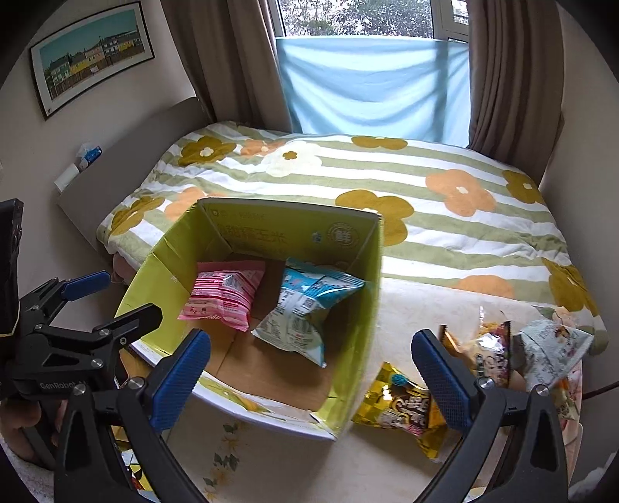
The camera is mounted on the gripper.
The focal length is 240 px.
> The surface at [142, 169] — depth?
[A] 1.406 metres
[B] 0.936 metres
B
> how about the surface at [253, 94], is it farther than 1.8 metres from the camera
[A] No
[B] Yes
A
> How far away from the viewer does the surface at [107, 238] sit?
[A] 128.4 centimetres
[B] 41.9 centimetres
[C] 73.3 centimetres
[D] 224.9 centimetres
C
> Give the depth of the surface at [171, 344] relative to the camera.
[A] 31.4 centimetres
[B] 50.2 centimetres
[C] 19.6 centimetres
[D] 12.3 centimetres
A
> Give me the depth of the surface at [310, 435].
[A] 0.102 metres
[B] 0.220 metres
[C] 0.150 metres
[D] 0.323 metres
C
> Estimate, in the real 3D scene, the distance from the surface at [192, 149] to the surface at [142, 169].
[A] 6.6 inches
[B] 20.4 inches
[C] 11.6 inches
C
